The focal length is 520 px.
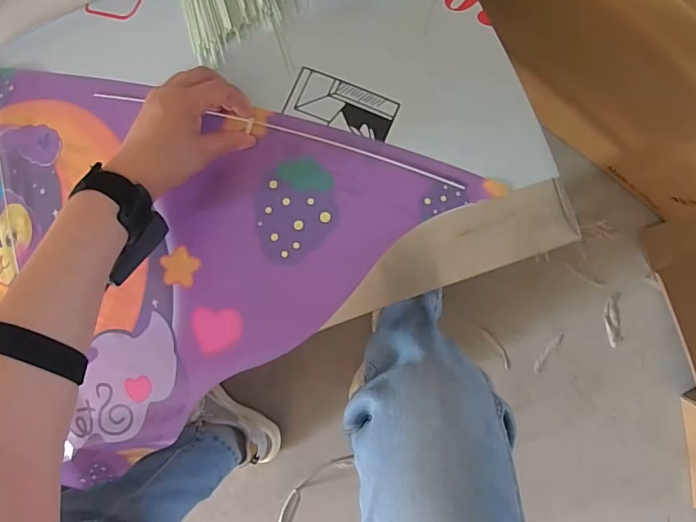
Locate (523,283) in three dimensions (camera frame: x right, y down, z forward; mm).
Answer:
(300, 29, 855)

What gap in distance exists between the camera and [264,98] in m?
0.443

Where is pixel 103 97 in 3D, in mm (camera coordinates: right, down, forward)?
(-232, -170, 454)

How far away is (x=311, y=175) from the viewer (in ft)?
1.445

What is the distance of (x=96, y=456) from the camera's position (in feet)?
1.563

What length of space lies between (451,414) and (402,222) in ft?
0.533

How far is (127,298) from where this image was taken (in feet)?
1.468

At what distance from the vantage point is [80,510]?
1.619 ft

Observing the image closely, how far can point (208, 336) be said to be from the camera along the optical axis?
0.441 m

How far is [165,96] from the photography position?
0.378m

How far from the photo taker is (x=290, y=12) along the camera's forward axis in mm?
443

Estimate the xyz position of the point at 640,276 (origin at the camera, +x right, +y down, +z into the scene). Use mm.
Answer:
(527, 4, 834)

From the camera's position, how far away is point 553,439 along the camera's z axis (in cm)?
84.6

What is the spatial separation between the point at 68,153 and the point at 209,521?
0.740m
